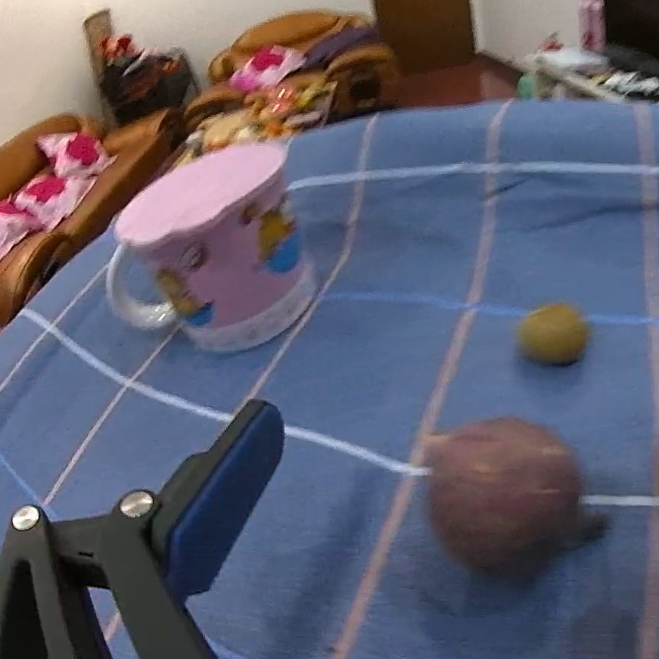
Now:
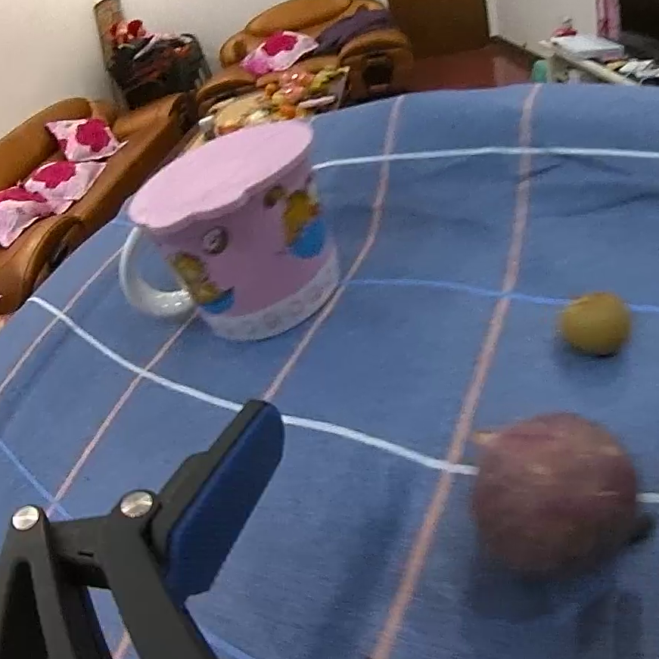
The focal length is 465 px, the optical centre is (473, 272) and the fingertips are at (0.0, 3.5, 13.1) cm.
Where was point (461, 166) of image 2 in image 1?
[431, 183]
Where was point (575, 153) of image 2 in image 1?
[541, 168]
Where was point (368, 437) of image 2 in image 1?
[337, 442]
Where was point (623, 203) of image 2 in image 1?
[588, 216]
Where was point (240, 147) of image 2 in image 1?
[218, 166]
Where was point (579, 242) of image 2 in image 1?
[543, 255]
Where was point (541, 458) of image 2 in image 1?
[484, 458]
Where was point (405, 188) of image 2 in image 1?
[379, 204]
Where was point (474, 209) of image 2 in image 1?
[444, 224]
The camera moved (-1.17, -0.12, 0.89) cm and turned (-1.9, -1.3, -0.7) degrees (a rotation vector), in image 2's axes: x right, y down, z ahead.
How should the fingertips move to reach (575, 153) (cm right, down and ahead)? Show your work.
In image 1: (541, 168)
Lens distortion: too large to triangulate
Depth: about 24.9 cm
Right of the camera: about 5.7 cm
Down from the camera: about -6.7 cm
Offset = (right, down, depth) - fingertips = (5.7, -6.7, 24.9) - (0.0, 3.5, 13.1) = (5.7, -10.2, 11.8) cm
Would the fingertips close on that exact spot? no
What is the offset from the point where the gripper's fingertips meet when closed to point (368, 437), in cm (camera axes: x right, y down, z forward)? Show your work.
In image 1: (337, 442)
Lens distortion: too large to triangulate
Depth: about 16.4 cm
Right of the camera: about -3.9 cm
Down from the camera: about 6.2 cm
Offset = (right, down, depth) - fingertips = (-3.9, 6.2, 16.4) - (0.0, 3.5, 13.1) = (-3.9, 2.7, 3.3) cm
Would the fingertips close on that exact spot? no
